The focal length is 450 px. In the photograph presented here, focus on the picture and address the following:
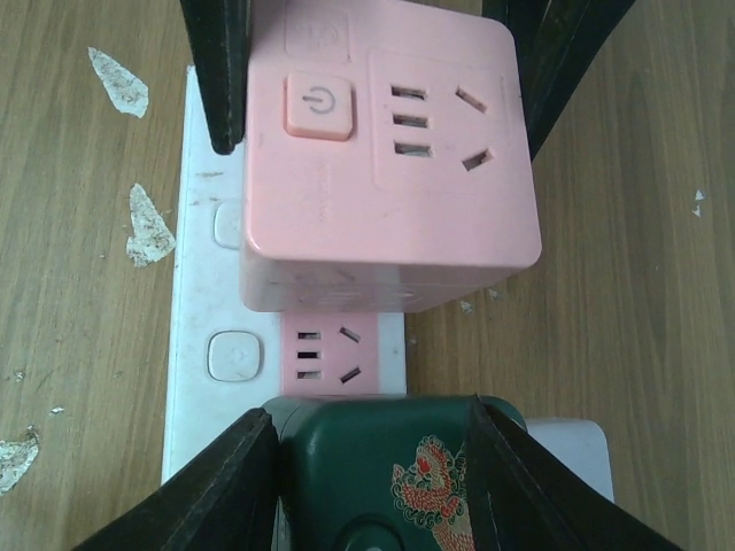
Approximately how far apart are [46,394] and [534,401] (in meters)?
0.192

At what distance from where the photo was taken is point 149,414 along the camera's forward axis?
0.540ft

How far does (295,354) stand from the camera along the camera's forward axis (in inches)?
5.71

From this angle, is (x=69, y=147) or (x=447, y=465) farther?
(x=69, y=147)

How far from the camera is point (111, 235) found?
0.573ft

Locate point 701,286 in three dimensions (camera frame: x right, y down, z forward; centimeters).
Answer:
(16.9, 0.5, 22.7)

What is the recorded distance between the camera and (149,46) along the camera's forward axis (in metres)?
0.194

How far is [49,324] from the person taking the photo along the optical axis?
0.538 feet

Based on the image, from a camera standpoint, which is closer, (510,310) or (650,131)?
(510,310)

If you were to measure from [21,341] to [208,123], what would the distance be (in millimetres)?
131

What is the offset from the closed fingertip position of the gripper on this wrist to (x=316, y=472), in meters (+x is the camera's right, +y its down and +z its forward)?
(-0.010, 0.003, -0.012)

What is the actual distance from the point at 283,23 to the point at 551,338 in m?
0.172

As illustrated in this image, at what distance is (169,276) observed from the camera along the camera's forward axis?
176mm

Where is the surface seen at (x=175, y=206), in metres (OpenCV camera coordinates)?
(-0.079, -0.029, 0.182)

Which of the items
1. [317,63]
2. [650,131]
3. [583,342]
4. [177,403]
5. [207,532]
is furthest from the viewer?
[650,131]

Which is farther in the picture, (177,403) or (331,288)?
(177,403)

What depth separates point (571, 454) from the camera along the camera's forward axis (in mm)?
130

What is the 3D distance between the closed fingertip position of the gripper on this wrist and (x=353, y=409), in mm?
10

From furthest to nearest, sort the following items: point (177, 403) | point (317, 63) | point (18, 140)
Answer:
point (18, 140)
point (177, 403)
point (317, 63)

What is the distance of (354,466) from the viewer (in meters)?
0.085

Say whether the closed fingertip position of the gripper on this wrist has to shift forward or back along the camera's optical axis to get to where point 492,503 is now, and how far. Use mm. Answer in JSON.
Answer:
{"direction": "back", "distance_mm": 19}

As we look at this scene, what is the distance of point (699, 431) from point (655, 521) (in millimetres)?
48

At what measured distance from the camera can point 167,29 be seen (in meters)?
0.197

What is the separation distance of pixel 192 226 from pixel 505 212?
106mm

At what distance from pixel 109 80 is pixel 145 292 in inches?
3.63

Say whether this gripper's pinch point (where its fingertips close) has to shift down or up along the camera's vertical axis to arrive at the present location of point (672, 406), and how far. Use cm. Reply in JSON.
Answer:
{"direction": "down", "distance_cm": 2.8}

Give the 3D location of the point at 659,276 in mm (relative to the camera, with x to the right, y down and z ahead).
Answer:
(145, -1, 223)
